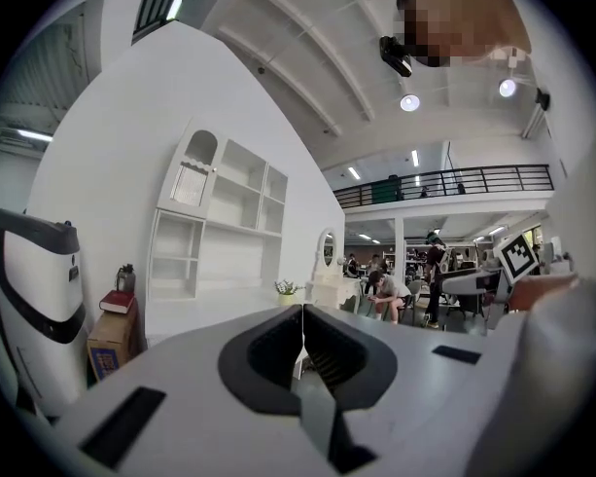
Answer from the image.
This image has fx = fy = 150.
- Is the desk at pixel 208,313 farther from the camera than point 395,120, or is it the other way around?
- Ranking the desk at pixel 208,313 and point 395,120 by depth, the farther comes out as point 395,120.
- Am I right that point 224,287 is closer to the camera than point 397,204, or not? (yes/no)
- yes
- camera to point 173,273 distance pls
- From the viewpoint of this photo, point 173,273 is 85.3 cm away.
- I'm trying to tell which is farther from the camera, point 190,306 or point 326,107.
- Between point 190,306 and point 326,107, the object deeper in the scene is point 326,107.
- From the camera, how far is point 226,230?
- Seen from the camera, point 226,230 lies at a depth of 118.6 cm.
- Could you tell me how far apart point 397,204 and the desk at pixel 208,313 really are?
- The distance separating point 397,204 and the desk at pixel 208,313 is roughly 470.1 cm.
